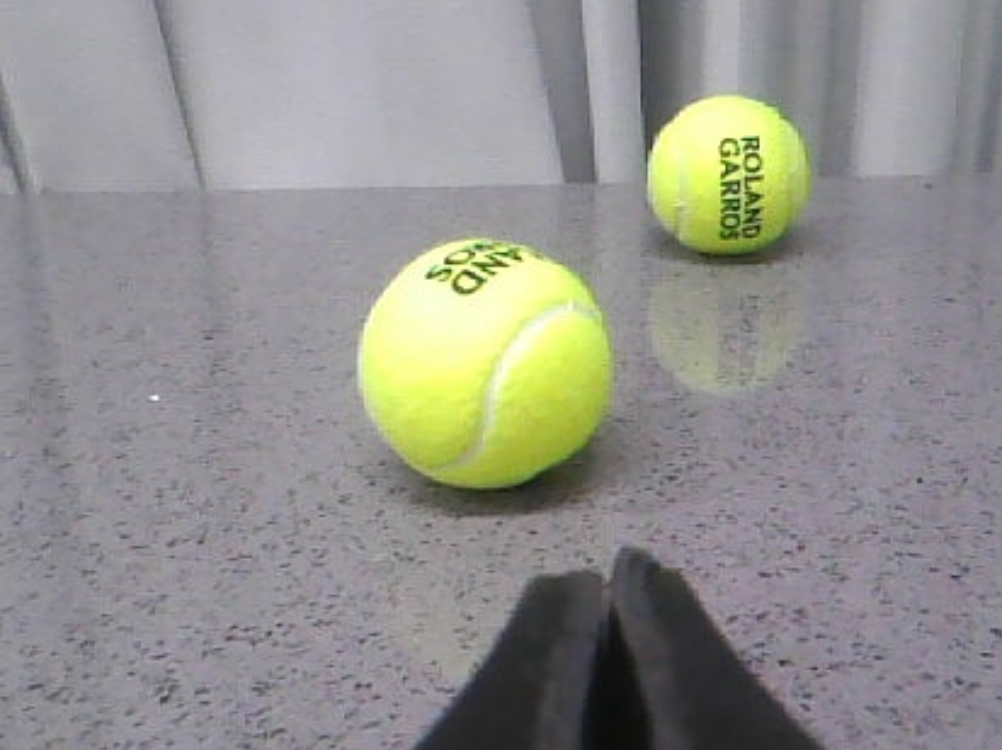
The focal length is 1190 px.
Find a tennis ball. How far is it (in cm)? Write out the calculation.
Position in the image: (486, 353)
Edge pixels: (357, 362), (610, 362)
Size in the image = 610 - 357 = 253 px
Physical size ≈ 6.7 cm
Depth = focal length * physical size / size in the image = 1190 * 6.7 / 253 = 31.5 cm
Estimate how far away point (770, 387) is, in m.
0.390
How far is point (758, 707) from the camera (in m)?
0.089
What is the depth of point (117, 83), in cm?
62.8
